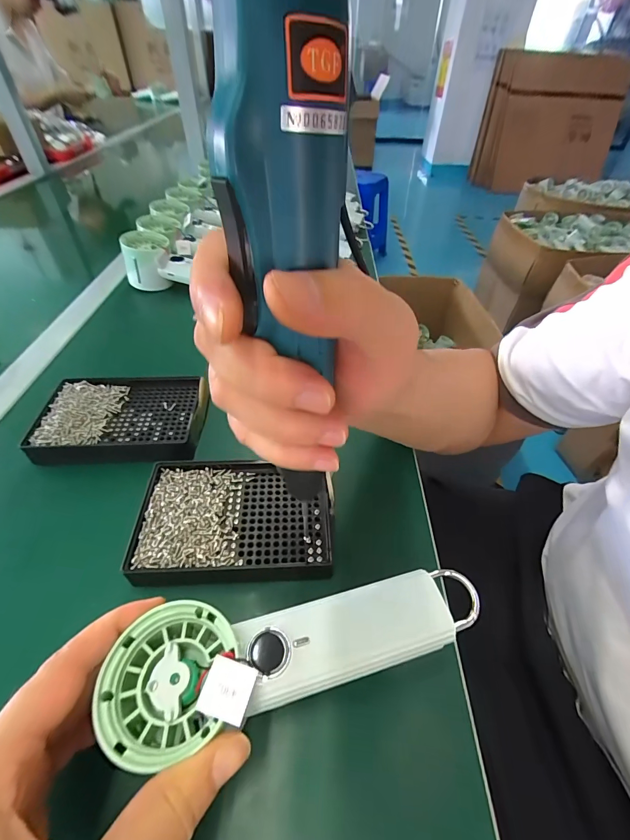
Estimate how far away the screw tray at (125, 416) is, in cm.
33.4
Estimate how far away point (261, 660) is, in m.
0.168
